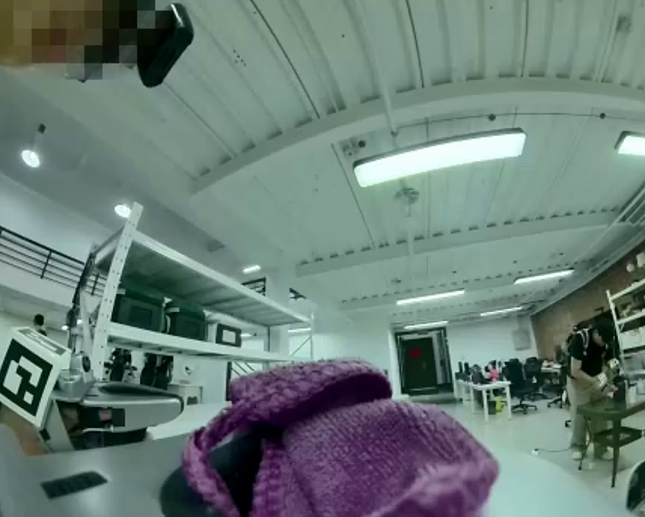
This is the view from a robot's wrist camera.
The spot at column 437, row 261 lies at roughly three hundred fifty-one centimetres from the camera.
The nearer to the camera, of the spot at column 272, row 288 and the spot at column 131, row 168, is the spot at column 131, row 168.
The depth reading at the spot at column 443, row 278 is four hundred thirteen centimetres.
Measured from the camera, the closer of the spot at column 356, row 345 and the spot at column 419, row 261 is the spot at column 419, row 261.
